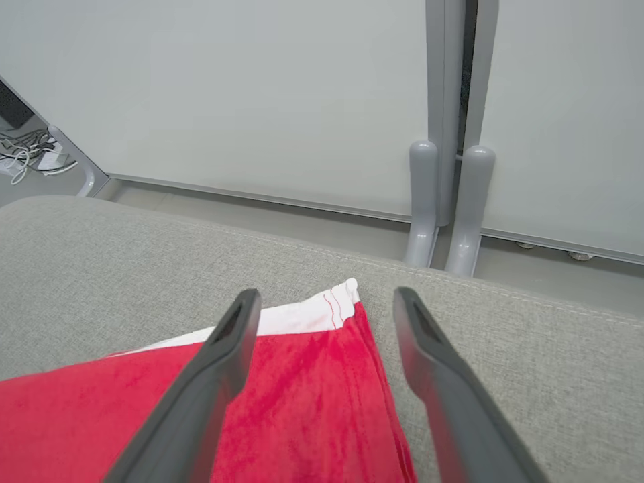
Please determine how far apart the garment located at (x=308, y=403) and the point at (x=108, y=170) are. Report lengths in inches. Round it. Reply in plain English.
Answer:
Straight line: 39 in.
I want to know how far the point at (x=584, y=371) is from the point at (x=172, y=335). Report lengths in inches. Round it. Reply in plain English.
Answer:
Estimated: 10 in.
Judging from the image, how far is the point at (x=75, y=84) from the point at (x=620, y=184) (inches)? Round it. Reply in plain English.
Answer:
~36 in
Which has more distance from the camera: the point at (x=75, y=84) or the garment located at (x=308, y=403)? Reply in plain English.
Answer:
the point at (x=75, y=84)
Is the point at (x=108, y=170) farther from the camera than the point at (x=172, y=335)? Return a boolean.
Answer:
True
